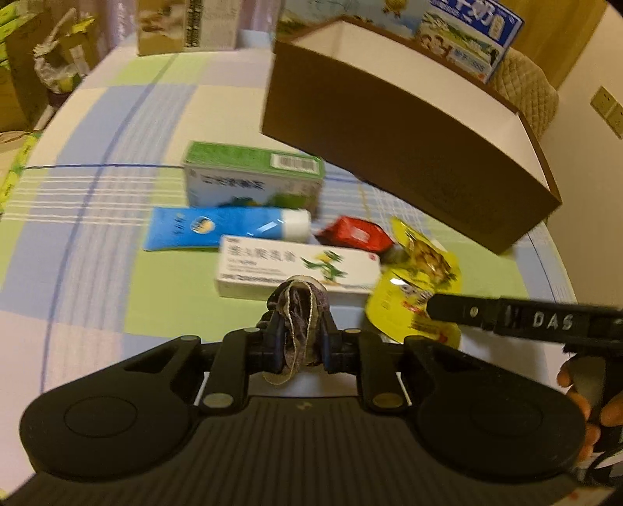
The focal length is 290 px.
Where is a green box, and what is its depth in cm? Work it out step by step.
Position in the image: (253, 177)
Edge pixels: (251, 206), (256, 147)
Size in pixels = √((256 - 251)² + (206 - 147)²) = 59 px
Real size ≈ 5.0 cm
Depth = focal length · real size / size in pixels = 290 · 5.0 / 59 = 24.6 cm
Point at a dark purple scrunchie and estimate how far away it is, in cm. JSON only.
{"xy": [298, 311], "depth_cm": 13.2}
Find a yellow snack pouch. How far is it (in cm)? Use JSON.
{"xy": [419, 288], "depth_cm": 20.9}
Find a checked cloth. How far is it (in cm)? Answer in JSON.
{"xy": [97, 194], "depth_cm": 23.2}
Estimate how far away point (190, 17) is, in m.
0.340
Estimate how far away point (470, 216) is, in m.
0.298
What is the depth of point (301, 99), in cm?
26.8
